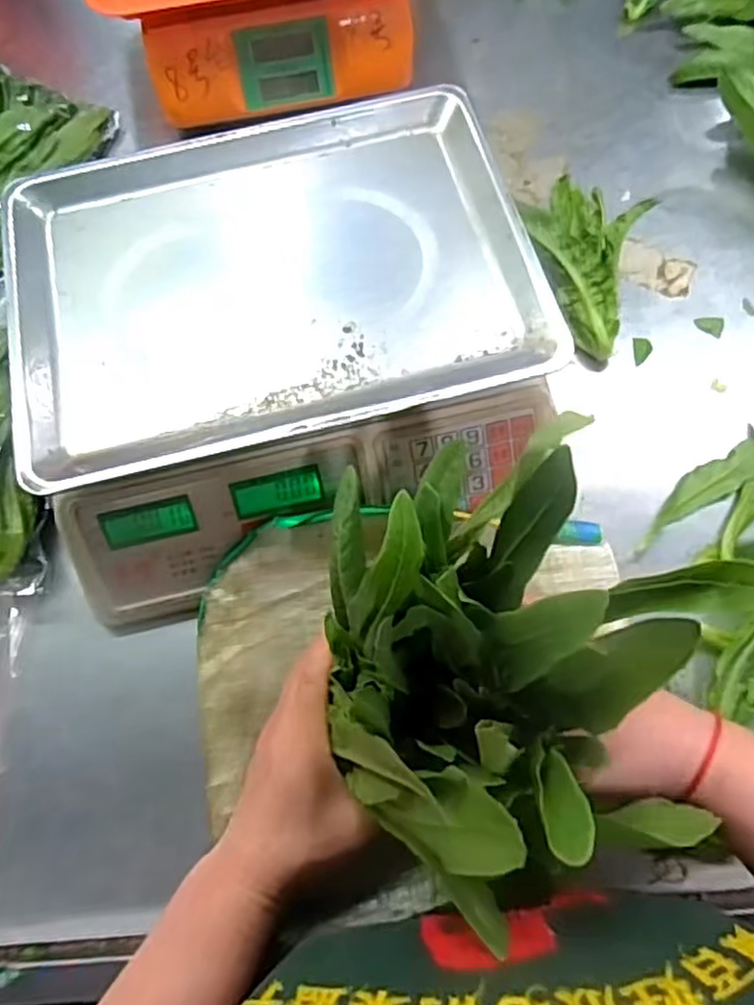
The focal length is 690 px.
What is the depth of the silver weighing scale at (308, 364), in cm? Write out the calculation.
Opposite edges: (14, 452), (534, 247)
True span ~ 40.4 cm
Span in pixels = sqrt((534 - 14)**2 + (452 - 247)**2) = 559 px
Depth = focal length * true span / span in pixels = 690 * 40.4 / 559 = 49.9 cm
